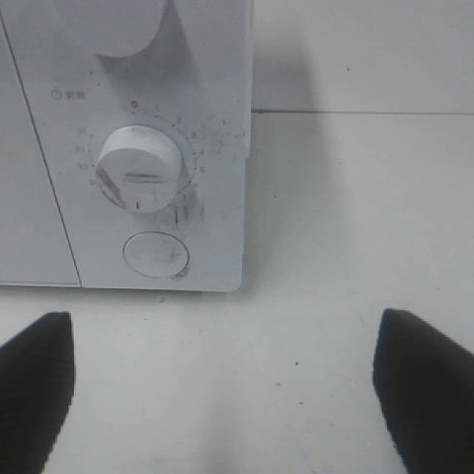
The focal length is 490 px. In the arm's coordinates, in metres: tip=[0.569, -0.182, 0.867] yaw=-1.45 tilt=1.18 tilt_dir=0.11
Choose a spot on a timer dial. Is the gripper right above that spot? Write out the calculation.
Timer dial: at (140, 168)
Where the gripper would land: below the image
Error right in the image ~ -0.033 m
Error up in the image ~ 0.106 m
Image right, in the arm's axes = (cos(yaw), sin(yaw)) = (cos(-1.45), sin(-1.45)) = (0.121, -0.993)
Image up, in the arm's axes = (-sin(yaw), cos(yaw)) = (0.993, 0.121)
Move = error right * image right + error up * image up = -0.033 * (0.121, -0.993) + 0.106 * (0.993, 0.121) = (0.101, 0.046) m
New position = tip + move = (0.569, -0.182) + (0.101, 0.046) = (0.670, -0.136) m
Distance to move = sqrt(0.101**2 + 0.046**2) = 0.111 m
Lined up (within 0.02 m)? 0.111 >= 0.02, so no
